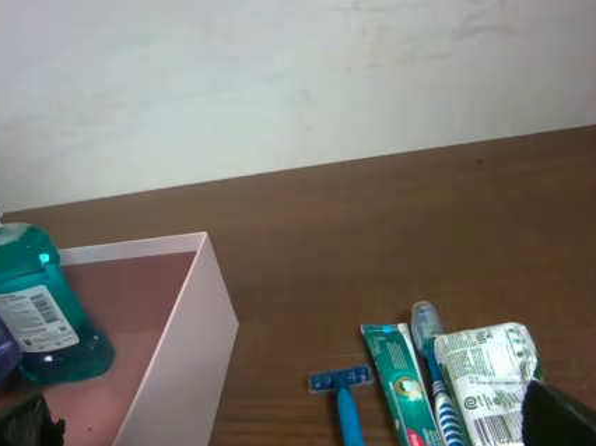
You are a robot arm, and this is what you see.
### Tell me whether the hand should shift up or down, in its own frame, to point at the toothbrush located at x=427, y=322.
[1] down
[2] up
1

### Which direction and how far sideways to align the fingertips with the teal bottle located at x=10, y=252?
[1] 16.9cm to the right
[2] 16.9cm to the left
2

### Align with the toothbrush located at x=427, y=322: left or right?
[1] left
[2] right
2

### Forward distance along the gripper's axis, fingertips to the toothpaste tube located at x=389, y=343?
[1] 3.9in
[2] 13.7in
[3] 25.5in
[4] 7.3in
4

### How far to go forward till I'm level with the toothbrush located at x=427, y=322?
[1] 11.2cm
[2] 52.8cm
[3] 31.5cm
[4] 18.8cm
4

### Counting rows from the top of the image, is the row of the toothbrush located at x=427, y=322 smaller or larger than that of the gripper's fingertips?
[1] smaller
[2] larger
1

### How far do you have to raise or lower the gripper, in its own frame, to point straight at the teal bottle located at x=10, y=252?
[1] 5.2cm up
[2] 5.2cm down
2

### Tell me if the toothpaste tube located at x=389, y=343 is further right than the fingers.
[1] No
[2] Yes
2

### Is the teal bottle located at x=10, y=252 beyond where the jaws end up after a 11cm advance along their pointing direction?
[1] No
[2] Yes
2

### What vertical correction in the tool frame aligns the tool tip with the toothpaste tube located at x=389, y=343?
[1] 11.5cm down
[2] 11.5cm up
1

